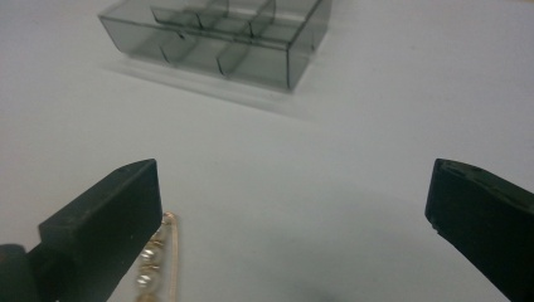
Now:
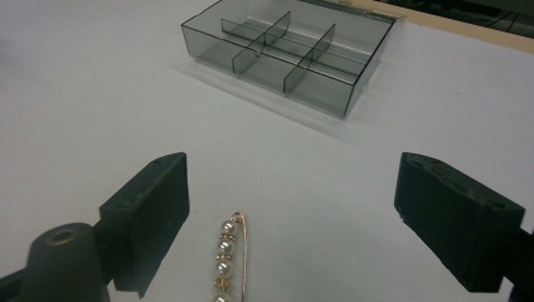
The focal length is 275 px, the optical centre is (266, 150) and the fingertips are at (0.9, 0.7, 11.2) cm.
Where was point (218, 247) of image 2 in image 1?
[141, 256]
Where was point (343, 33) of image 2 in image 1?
[285, 5]
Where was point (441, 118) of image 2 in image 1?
[397, 77]
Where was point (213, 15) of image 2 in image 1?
[142, 5]
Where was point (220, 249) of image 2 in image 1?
[142, 259]
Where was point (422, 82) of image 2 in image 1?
[374, 42]
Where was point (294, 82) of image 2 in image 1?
[233, 61]
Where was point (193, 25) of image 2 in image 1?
[116, 17]
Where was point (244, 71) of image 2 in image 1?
[181, 59]
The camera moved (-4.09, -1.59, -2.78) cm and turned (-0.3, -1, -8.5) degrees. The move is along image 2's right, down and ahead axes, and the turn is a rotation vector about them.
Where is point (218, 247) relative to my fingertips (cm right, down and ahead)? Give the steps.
Match in image 1: (141, 256)
Lens distortion: small
Without the rotation = (141, 256) rotated by (0.3, 1, 8.5) degrees = (133, 234)
Disparity in x = 133 - 218 = -85 px
Pixels from centre = 133 - 266 = -133 px
Depth = (focal length * move right - pixels from centre * move ahead) / disparity = (275 * (-4.09) - (-133) * (-2.78)) / (-85) = (-1124.75 - 369.74) / (-85) = -1494.49 / (-85) = 17.6 cm
Right of the camera = (x - centre x) * depth / focal length = (218 - 266) * 17.6 / 275 = -3.1 cm
Down from the camera = (y - centre y) * depth / focal length = (247 - 150) * 17.6 / 275 = 6.2 cm
From the fingertips = (right, down, depth) - fingertips = (-3.1, 6.2, 17.6) - (0.9, 0.7, 11.2) = (-4.0, 5.5, 6.4) cm
Between the fingers? no
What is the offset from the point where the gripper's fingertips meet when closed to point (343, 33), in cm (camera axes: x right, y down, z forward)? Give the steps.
Match in image 1: (285, 5)
Lens distortion: small
Without the rotation = (285, 5) rotated by (0.3, 1, 8.5) degrees = (311, 8)
Disparity in x = 311 - 343 = -32 px
Pixels from centre = 311 - 266 = 45 px
Depth = (focal length * move right - pixels from centre * move ahead) / disparity = (275 * (-4.09) - 45 * (-2.78)) / (-32) = (-1124.75 - (-125.1)) / (-32) = -999.65 / (-32) = 31.2 cm
Right of the camera ~ 8.7 cm
Down from the camera ~ -13.4 cm
From the fingertips = (right, down, depth) - fingertips = (8.7, -13.4, 31.2) - (0.9, 0.7, 11.2) = (7.8, -14.1, 20.0) cm
Between the fingers? no
